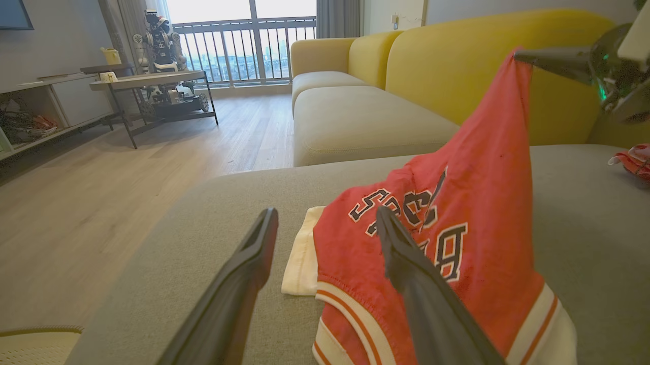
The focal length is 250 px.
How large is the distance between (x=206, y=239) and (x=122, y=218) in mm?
922

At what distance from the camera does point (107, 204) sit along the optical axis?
3.500 ft

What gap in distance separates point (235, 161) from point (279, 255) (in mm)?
1188

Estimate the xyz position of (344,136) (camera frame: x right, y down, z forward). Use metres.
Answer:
(0.064, -0.116, 0.767)

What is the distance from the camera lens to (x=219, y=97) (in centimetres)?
303.5

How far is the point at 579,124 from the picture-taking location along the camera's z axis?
0.658 metres

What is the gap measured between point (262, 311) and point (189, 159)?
4.646 ft

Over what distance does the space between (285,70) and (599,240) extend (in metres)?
3.187

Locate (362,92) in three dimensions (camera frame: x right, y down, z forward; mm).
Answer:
(208, -428, 1311)

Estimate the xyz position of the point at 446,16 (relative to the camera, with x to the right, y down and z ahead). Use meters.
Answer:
(0.671, -0.858, 1.334)

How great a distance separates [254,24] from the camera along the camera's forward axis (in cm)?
282.6

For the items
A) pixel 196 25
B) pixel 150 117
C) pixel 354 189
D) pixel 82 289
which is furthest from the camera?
pixel 196 25

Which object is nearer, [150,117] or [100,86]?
[100,86]

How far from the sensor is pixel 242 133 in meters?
1.808

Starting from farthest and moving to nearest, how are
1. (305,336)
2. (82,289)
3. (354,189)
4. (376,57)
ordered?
1. (376,57)
2. (82,289)
3. (354,189)
4. (305,336)

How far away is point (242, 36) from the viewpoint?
2863mm

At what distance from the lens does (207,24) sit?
2.790 m

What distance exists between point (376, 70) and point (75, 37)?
7.933 ft

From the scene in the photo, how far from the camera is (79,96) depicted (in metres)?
1.687

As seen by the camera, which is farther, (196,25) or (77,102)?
(196,25)

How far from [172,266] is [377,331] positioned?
251mm

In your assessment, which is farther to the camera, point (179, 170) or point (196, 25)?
point (196, 25)

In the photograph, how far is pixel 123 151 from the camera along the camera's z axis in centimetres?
160.0
